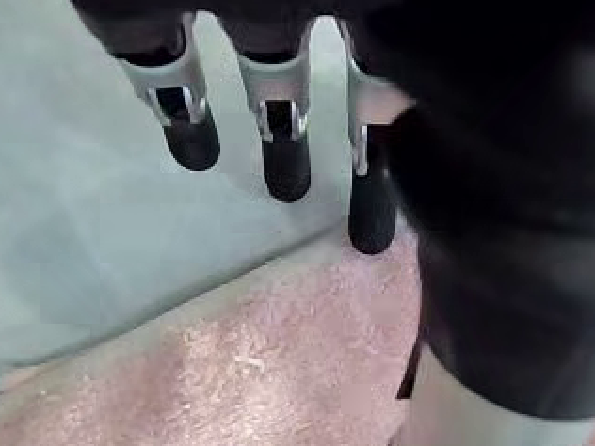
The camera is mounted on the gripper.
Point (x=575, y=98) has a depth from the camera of 0.052 m.
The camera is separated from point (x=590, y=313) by 0.067 m.
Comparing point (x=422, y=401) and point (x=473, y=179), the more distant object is point (x=422, y=401).
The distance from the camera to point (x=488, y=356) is 0.074 m.
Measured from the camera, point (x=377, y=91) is 0.124 m away.
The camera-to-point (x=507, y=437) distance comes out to 0.076 m.
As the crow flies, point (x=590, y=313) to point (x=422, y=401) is 0.031 m.
